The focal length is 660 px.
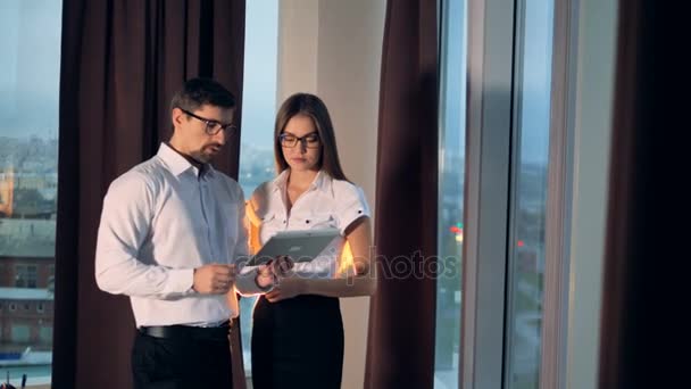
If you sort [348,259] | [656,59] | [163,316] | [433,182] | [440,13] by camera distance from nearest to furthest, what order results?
[656,59] < [163,316] < [348,259] < [433,182] < [440,13]

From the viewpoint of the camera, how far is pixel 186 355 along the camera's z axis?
1811 mm

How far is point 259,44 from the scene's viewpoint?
3.25 meters

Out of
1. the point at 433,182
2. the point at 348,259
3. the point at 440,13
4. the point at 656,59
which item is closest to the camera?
the point at 656,59

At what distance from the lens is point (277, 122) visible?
2100mm

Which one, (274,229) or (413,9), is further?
(413,9)

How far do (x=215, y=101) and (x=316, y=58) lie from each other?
133cm

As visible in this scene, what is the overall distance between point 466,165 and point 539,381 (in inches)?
32.4

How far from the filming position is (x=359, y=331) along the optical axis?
3273 mm

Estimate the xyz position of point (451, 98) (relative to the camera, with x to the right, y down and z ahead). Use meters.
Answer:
(0.50, -0.45, 3.11)

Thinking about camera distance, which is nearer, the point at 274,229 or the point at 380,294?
the point at 274,229

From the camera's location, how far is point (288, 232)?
1.80 m

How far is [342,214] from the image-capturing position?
2109 mm

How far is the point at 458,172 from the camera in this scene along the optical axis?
9.87 ft

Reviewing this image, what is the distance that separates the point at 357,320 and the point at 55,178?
1.57 meters

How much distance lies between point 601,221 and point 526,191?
0.82m

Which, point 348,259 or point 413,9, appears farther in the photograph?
point 413,9

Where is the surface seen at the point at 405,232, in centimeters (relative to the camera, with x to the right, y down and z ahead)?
(25, 16, 279)

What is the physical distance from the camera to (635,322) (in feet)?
4.28

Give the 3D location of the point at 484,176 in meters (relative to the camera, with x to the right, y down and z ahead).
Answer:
(0.52, -0.07, 2.49)

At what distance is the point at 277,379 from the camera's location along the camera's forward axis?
2.05 m

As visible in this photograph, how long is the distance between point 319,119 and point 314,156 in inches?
4.7

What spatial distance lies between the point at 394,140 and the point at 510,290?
0.76 meters
